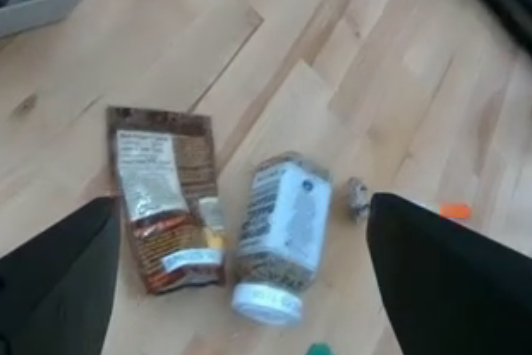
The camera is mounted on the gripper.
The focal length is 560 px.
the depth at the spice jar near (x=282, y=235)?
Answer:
Around 13.9in.
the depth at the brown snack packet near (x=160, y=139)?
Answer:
Around 14.8in.
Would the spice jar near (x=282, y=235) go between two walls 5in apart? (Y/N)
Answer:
Y.
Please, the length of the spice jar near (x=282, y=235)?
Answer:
Around 4.4in.
